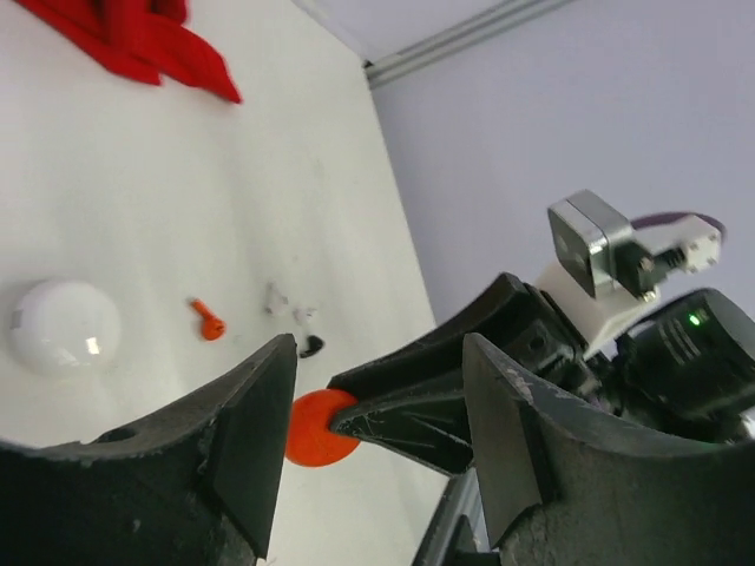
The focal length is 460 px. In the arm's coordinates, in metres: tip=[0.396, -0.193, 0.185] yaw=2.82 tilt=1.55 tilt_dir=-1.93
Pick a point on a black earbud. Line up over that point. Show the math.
Black earbud: pixel (310, 346)
Where the gripper would land: (48, 431)
Gap right in the picture ≈ 0.191 m
Gap up in the picture ≈ 0.141 m
Picture right, in the arm's axes = (cos(yaw), sin(yaw)) = (cos(2.82), sin(2.82)) = (-0.949, 0.316)
Picture up, in the arm's axes = (-sin(yaw), cos(yaw)) = (-0.316, -0.949)
Move = gap right · picture right + gap up · picture up = 0.191 · (-0.949, 0.316) + 0.141 · (-0.316, -0.949) = (-0.226, -0.073) m
New position = tip + move = (0.396, -0.193) + (-0.226, -0.073) = (0.170, -0.266) m
Distance to move = √((-0.226)² + (-0.073)²) = 0.237 m
Lined up before moving (within 0.02 m)? 0.237 ≥ 0.02, so no
